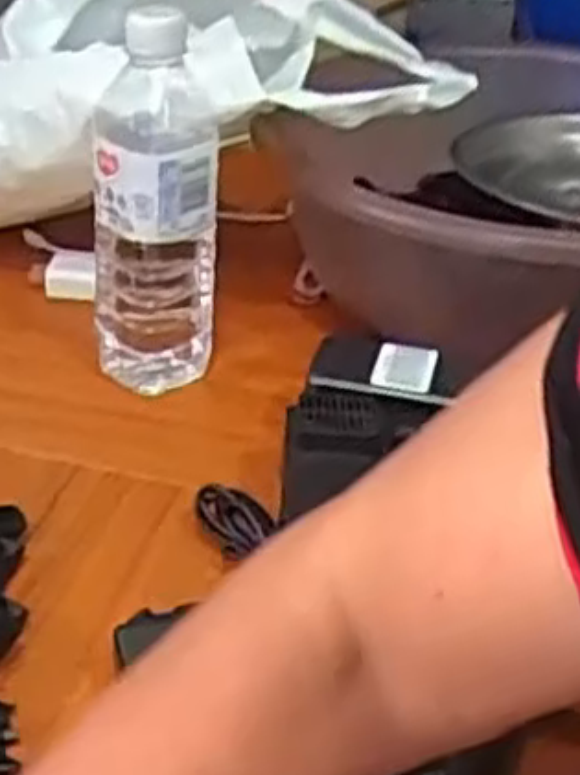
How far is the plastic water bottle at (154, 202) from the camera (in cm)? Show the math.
Edges: (154, 7), (154, 396)
Actual size ≈ 21.8 cm
Apparent size = 396 - 7 = 389 px
Focal length ≈ 1220 px
Distance from the camera = focal length × actual size / apparent size = 1220 × 21.8 / 389 = 68.4 cm
